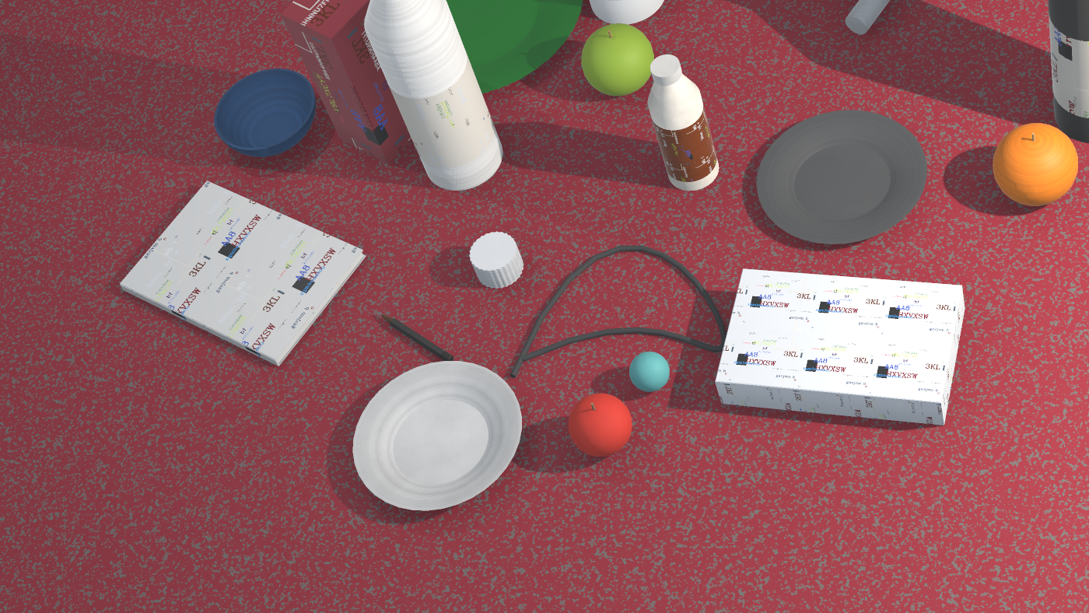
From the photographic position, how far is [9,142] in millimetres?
2516

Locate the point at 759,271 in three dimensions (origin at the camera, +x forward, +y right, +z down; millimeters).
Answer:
(2110, 213, -35)

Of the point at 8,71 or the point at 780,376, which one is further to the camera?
the point at 8,71

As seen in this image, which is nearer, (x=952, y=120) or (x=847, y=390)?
(x=847, y=390)

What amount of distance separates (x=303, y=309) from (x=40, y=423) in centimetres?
30.6

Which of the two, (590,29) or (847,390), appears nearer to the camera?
(847,390)

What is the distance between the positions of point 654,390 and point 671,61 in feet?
1.08

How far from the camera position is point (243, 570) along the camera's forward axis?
2.09 metres

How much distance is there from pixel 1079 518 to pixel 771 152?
1.731 ft

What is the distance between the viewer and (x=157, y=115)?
2487mm

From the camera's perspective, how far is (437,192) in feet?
7.61

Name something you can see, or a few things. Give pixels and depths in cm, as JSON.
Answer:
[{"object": "pencil", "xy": [418, 338], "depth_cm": 219.9}, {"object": "box", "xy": [348, 74], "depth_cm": 223.9}]

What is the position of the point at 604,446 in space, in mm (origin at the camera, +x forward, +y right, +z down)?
(2040, 58, 135)

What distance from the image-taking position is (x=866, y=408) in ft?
6.62

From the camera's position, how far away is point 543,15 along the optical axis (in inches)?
95.63

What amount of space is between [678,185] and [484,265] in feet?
0.73

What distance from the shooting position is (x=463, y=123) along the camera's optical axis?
2.24 meters

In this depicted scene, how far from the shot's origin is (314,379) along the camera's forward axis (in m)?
2.21
